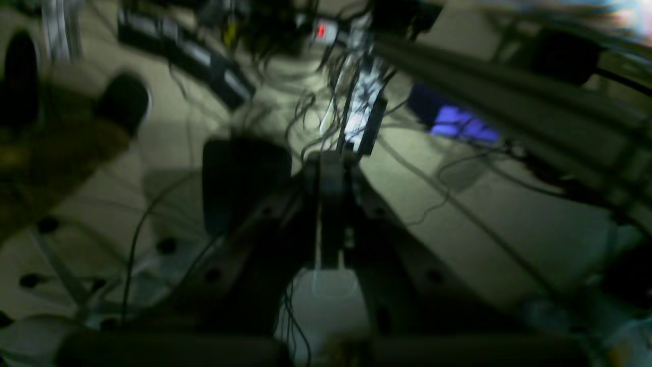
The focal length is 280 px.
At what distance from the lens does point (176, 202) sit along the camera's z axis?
2.367ft

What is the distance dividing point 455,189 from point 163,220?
2.724 feet

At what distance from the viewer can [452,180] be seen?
31.34 inches

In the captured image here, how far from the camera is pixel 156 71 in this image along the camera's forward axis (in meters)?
0.56

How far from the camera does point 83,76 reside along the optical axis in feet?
1.82

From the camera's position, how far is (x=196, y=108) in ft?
1.96

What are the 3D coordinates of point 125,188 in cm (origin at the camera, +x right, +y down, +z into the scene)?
(-51.9, 0.7, 69.6)

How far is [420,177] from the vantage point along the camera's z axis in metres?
0.79

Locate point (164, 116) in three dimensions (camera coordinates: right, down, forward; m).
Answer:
(-0.363, -0.153, 0.605)

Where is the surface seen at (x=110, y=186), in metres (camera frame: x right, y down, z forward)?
(-0.554, 0.002, 0.691)

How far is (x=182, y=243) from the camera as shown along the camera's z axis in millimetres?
796

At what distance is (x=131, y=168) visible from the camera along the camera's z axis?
66.8 cm

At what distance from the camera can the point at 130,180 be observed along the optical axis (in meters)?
0.68
